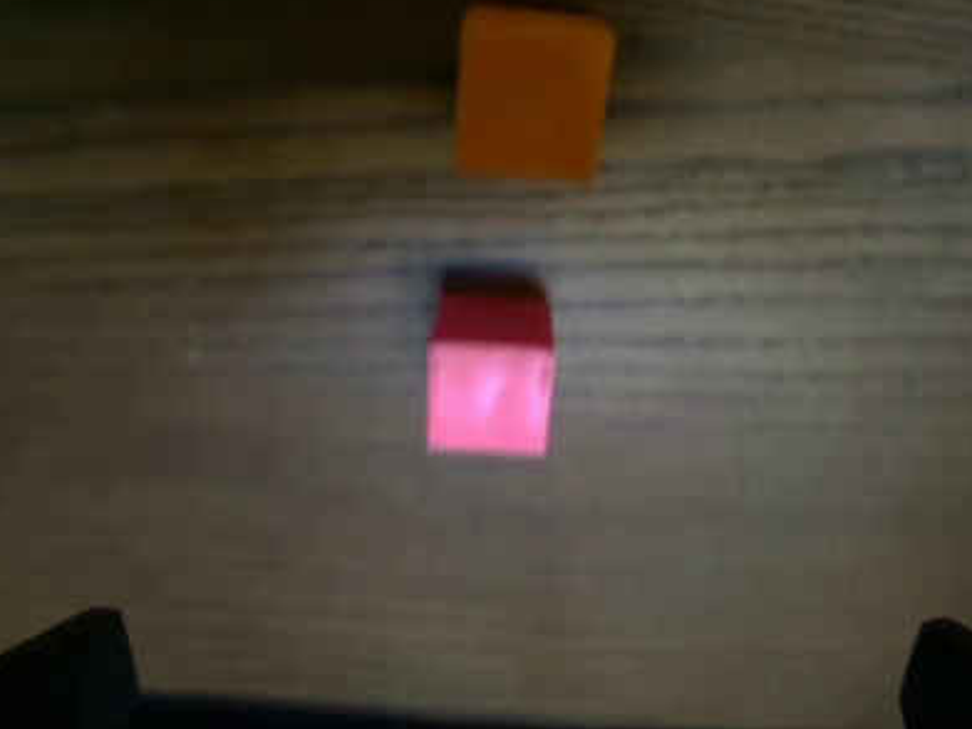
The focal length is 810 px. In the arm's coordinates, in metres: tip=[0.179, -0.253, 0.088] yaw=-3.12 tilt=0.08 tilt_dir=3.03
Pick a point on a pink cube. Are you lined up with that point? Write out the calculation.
Pink cube: pixel (489, 355)
Spot straight below the gripper: (502, 383)
Offset right in the picture: about -0.002 m
Offset up in the picture: about 0.006 m
Picture right, in the arm's axes = (cos(yaw), sin(yaw)) = (cos(-3.12), sin(-3.12)) = (-1.000, -0.022)
Picture up, in the arm's axes = (-sin(yaw), cos(yaw)) = (0.022, -1.000)
Move = offset right * picture right + offset up * picture up = -0.002 * (-1.000, -0.022) + 0.006 * (0.022, -1.000) = (0.002, -0.006) m
Target = tip + move = (0.179, -0.253) + (0.002, -0.006) = (0.181, -0.259) m
Distance to move = sqrt(0.002^2 + (-0.006)^2) = 0.006 m
Lined up (within 0.02 m)? 0.006 < 0.02, so yes
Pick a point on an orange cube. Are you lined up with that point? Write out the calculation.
Orange cube: pixel (534, 53)
Spot straight below the gripper: (502, 383)
Offset right in the picture: about 0.006 m
Offset up in the picture: about 0.062 m
Picture right, in the arm's axes = (cos(yaw), sin(yaw)) = (cos(-3.12), sin(-3.12)) = (-1.000, -0.022)
Picture up, in the arm's axes = (-sin(yaw), cos(yaw)) = (0.022, -1.000)
Move = offset right * picture right + offset up * picture up = 0.006 * (-1.000, -0.022) + 0.062 * (0.022, -1.000) = (-0.005, -0.062) m
Target = tip + move = (0.179, -0.253) + (-0.005, -0.062) = (0.174, -0.315) m
Distance to move = sqrt((-0.005)^2 + (-0.062)^2) = 0.062 m
Lined up (within 0.02 m)? 0.062 >= 0.02, so no
